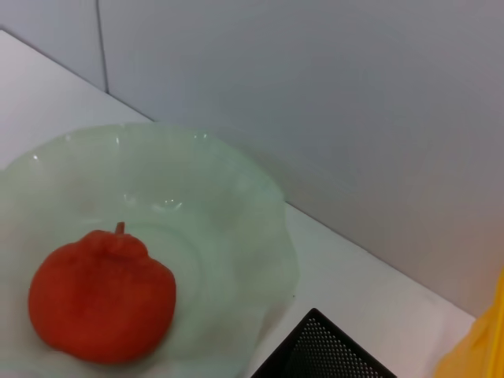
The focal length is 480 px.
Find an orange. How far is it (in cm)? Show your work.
Pixel: (101, 296)
Edge pixels: (54, 251), (151, 351)
Size in pixels = √((151 - 54)² + (351 - 251)²) = 139 px
Real size ≈ 8.5 cm
Distance from the camera = focal length · real size / size in pixels = 480 · 8.5 / 139 = 29.4 cm
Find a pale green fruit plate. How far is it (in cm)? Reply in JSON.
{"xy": [228, 227], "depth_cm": 38.9}
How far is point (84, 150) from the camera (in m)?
0.362
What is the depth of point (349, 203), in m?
0.377
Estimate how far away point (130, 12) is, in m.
0.385
